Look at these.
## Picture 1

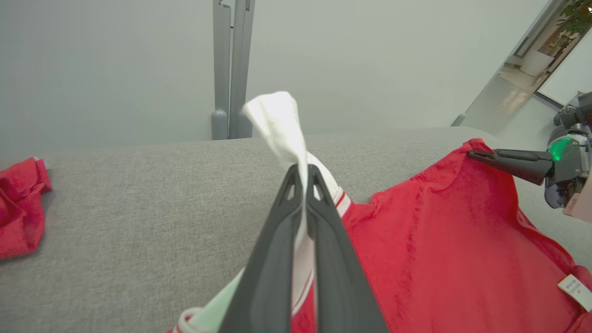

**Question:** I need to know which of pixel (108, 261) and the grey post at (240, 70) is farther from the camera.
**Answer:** The grey post at (240, 70) is the farther one.

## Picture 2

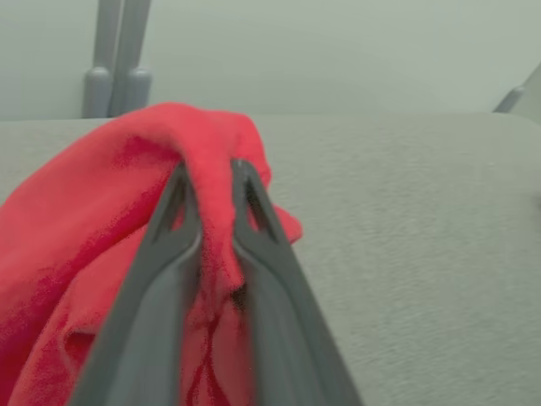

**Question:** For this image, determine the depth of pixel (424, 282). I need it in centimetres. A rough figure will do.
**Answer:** It's roughly 39 centimeters from the lens.

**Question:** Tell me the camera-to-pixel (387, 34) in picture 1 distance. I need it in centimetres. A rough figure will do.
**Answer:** Depth: 57 centimeters.

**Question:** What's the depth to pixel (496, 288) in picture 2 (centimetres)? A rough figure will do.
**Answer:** I'd estimate 42 centimeters.

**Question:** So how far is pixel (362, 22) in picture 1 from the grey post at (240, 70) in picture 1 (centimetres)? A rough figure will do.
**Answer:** Roughly 31 centimeters in a straight line.

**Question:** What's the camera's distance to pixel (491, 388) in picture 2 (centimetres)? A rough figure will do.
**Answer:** About 35 centimeters from the camera.

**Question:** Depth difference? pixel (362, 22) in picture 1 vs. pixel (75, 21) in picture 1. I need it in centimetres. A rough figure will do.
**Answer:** By about 18 centimeters.

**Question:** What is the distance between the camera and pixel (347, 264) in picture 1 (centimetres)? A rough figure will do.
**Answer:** Estimated at 6 centimeters.

